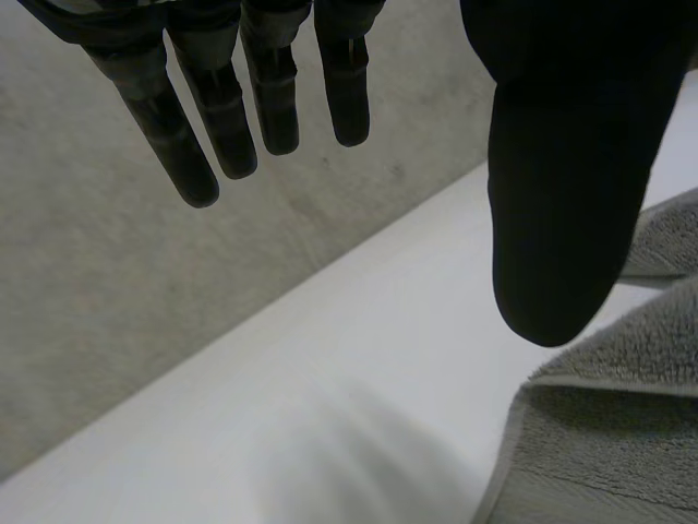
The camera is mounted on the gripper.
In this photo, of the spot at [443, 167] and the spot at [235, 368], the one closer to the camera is the spot at [235, 368].
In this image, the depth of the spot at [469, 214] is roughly 0.624 m.
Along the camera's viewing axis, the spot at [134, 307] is 0.605 m out.
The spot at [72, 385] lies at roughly 0.581 m from the camera.
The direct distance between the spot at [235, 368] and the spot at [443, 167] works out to 0.521 m.
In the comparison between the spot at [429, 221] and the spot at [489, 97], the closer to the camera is the spot at [429, 221].
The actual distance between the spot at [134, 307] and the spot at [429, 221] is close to 0.456 m.
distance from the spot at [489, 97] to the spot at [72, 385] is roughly 0.851 m
